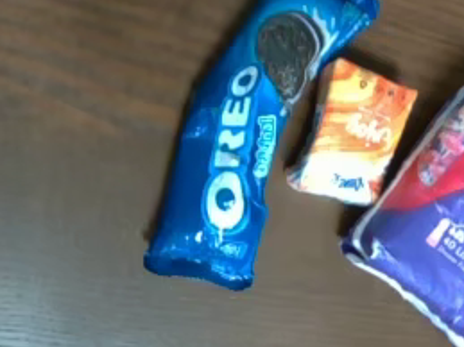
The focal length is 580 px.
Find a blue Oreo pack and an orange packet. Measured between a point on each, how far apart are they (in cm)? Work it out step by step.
Blue Oreo pack: at (316, 11), depth ≈ 30.7 cm
Orange packet: at (362, 108), depth ≈ 31.6 cm
Gap across the image ≈ 5.6 cm
Depth gap = 31.6 - 30.7 = 0.9 cm
Straight-line distance = √(gap across the image² + depth gap²) = √(5.6² + 0.9²) = 5.7 cm
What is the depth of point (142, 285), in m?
0.324
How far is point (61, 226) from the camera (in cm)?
31.0
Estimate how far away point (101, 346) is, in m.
0.321
